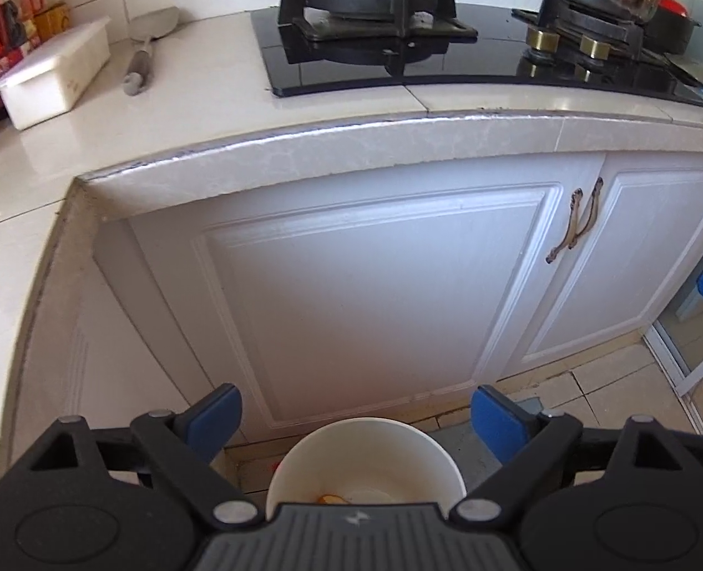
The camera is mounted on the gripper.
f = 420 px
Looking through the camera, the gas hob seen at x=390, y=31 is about 44.4 cm away.
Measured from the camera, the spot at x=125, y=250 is 40.4 cm away.
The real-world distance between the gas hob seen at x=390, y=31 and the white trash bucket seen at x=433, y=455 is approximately 54.4 cm.
